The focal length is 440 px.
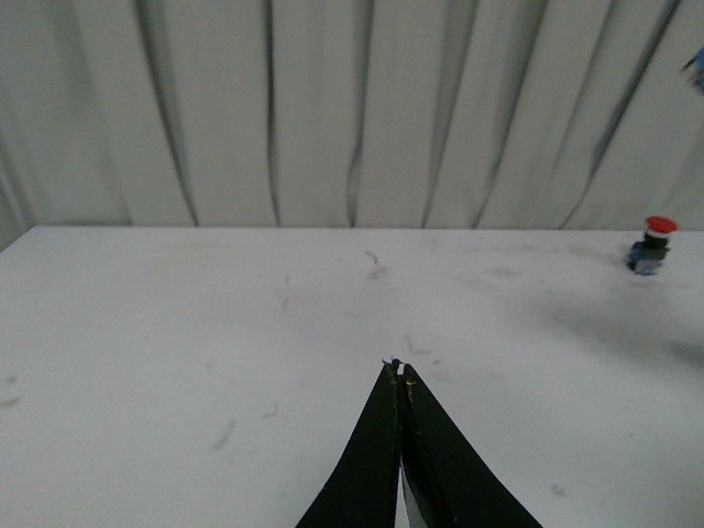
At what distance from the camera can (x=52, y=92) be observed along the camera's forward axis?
1.768ft

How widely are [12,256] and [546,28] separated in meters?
0.745

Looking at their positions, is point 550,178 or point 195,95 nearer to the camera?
point 195,95

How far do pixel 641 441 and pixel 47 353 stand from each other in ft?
1.878

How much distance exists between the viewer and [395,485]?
0.214 ft

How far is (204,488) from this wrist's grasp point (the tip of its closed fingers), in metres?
0.295

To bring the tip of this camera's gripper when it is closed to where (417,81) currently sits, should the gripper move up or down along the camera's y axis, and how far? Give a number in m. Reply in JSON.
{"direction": "up", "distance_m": 0.252}

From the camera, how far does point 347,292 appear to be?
1.812 feet

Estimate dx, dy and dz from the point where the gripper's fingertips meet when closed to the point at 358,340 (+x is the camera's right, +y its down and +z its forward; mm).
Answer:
(-4, 56, 377)

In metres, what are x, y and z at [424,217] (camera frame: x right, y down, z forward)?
(0.110, -0.081, 0.682)

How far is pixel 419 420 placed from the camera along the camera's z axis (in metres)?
0.078

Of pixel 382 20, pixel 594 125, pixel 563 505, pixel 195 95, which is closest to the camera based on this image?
pixel 563 505

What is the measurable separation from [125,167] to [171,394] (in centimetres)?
34.6

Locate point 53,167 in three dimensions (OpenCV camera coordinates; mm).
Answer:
(-413, -140, 597)

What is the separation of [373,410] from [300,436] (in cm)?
31.6

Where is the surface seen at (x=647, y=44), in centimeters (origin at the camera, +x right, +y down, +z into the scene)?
(36.1, -27.6, 53.3)

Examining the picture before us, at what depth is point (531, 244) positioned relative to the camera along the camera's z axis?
67.1 centimetres

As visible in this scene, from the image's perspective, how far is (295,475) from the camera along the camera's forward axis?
340mm

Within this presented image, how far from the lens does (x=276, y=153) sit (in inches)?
23.52

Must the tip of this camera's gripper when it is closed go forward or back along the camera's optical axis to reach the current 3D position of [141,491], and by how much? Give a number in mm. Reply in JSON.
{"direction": "forward", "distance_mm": 223}

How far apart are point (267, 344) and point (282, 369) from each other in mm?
40

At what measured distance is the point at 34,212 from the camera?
64.1 centimetres

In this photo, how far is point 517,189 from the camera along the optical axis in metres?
0.644

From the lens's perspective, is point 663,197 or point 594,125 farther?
point 663,197

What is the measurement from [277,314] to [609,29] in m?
0.516

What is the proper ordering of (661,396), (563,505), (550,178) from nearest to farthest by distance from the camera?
(563,505) < (661,396) < (550,178)
